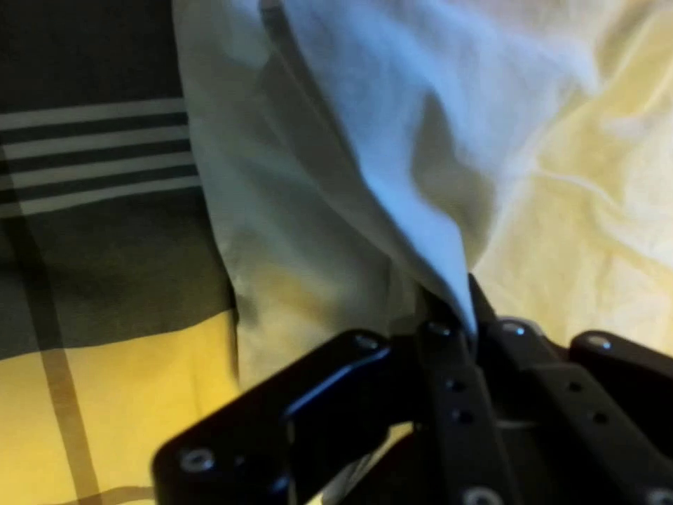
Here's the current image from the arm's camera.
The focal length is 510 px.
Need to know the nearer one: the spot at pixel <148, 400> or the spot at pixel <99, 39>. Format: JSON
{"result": "spot at pixel <99, 39>"}
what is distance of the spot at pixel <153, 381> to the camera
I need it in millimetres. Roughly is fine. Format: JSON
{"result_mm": 228}
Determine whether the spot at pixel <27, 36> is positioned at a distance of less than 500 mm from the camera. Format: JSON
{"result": true}
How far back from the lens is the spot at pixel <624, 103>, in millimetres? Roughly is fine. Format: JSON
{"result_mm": 196}
